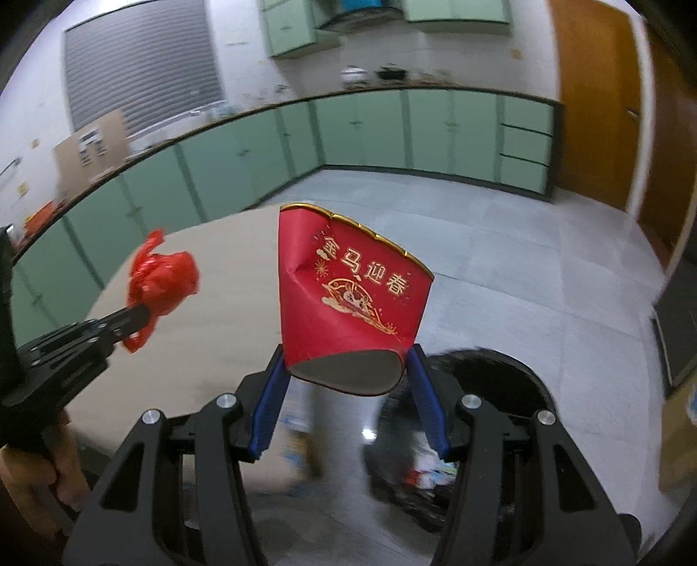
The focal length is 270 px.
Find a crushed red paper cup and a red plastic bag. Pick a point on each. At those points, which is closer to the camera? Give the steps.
Crushed red paper cup: at (354, 293), depth ≈ 11.7 cm
Red plastic bag: at (160, 280), depth ≈ 15.5 cm
Depths: 11.7 < 15.5
Answer: crushed red paper cup
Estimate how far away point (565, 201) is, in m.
1.496
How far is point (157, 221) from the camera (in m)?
1.350
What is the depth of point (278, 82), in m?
2.178
